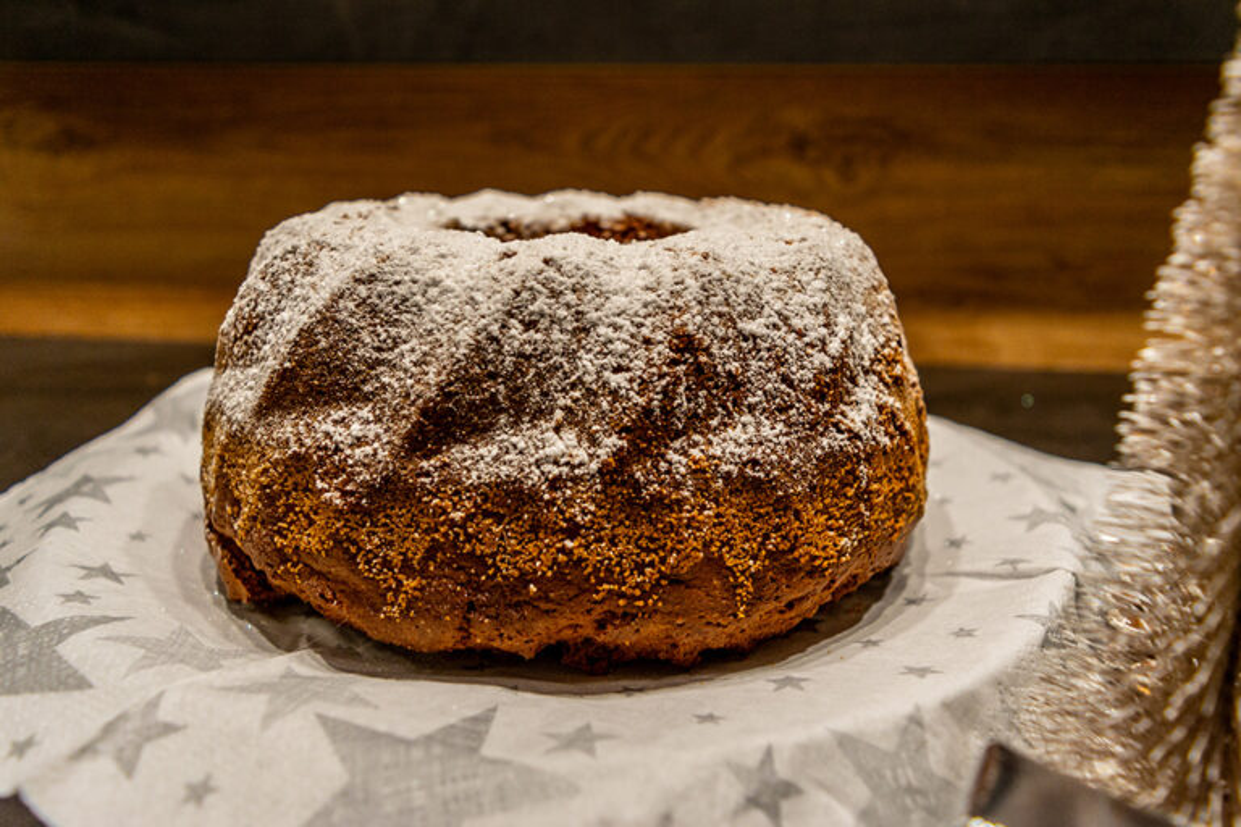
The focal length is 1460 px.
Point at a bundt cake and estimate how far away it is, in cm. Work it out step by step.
Pixel: (561, 423)
Endpoints: (207, 423), (925, 423)
Size in pixels = 925 - 207 = 718 px
Physical size ≈ 22.5 cm
Depth = focal length * physical size / size in pixels = 1460 * 22.5 / 718 = 45.8 cm
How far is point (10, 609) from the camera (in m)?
0.465
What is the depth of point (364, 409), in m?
0.460
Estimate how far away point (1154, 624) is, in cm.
38.1
